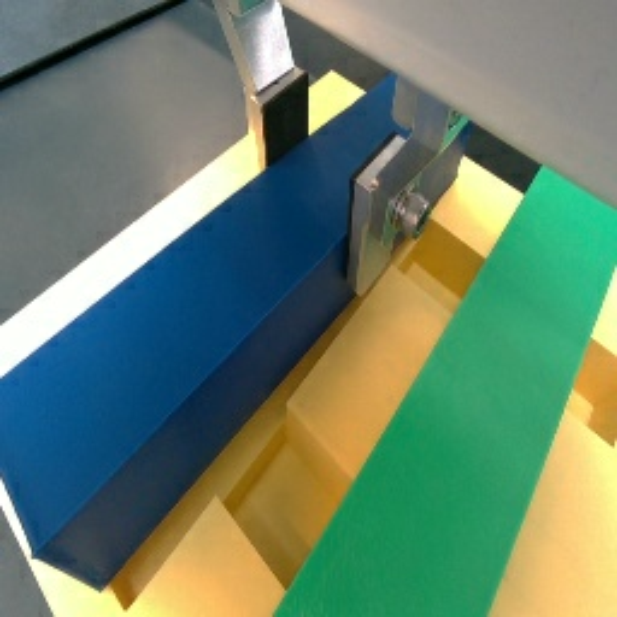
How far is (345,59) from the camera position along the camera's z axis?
35.5 centimetres

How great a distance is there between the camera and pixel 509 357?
0.383ft

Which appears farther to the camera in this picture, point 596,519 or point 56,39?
point 56,39

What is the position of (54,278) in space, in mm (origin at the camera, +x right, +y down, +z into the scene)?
(-148, -13, 223)

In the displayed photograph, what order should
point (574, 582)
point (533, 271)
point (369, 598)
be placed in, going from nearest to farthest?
point (369, 598), point (574, 582), point (533, 271)

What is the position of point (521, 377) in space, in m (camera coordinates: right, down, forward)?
(0.067, 0.016, 0.114)

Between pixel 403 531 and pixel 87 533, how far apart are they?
82mm

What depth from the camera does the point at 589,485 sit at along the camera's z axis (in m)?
0.127

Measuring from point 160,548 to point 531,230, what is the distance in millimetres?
158

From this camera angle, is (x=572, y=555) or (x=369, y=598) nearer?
(x=369, y=598)

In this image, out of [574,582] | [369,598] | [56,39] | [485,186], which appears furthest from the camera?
[56,39]

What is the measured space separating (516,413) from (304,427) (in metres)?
0.067

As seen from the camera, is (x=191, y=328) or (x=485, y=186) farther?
(x=485, y=186)

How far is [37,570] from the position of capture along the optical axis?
0.108m

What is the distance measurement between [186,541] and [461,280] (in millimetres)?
152

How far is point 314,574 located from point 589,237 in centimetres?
13.8

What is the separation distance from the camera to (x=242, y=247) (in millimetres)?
133

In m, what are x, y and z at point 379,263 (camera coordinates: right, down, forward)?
(0.031, -0.013, 0.149)

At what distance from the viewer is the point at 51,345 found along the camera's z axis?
11.0 centimetres

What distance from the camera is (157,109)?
1.000 ft

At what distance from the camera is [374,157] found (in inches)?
5.01

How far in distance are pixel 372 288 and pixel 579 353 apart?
0.079 metres

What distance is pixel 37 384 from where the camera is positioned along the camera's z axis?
10.4cm
